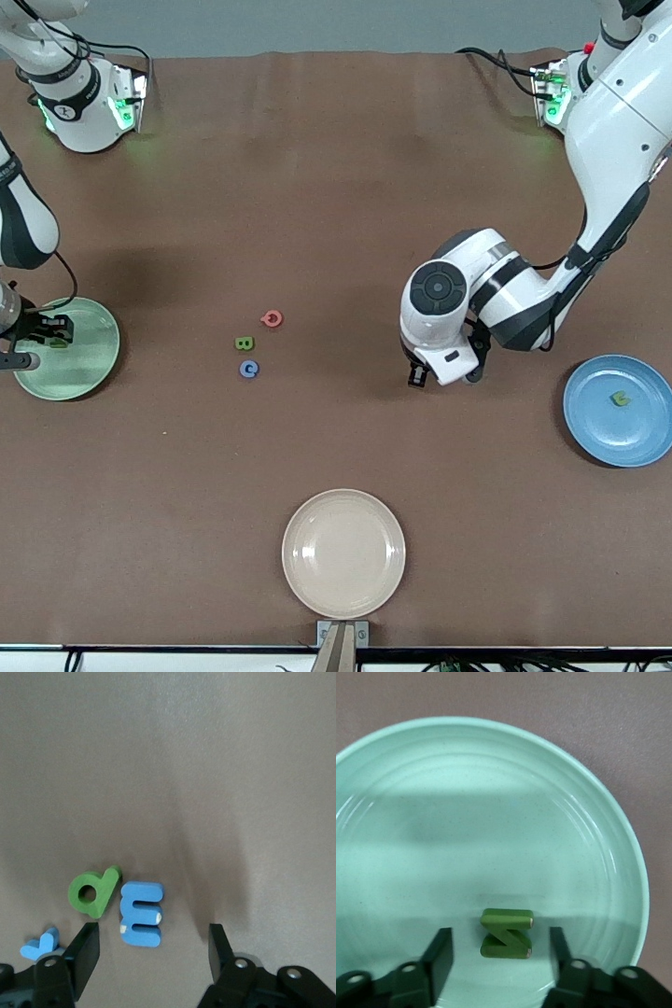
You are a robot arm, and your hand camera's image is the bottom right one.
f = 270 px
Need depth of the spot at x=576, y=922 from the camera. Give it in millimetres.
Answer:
161 millimetres
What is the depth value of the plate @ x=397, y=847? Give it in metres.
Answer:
0.163 metres
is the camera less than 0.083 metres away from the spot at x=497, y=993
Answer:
No
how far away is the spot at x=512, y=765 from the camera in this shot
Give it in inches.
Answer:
5.6 inches
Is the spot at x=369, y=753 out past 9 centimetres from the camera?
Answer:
Yes
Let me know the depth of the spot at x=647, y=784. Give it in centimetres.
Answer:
14.5 centimetres
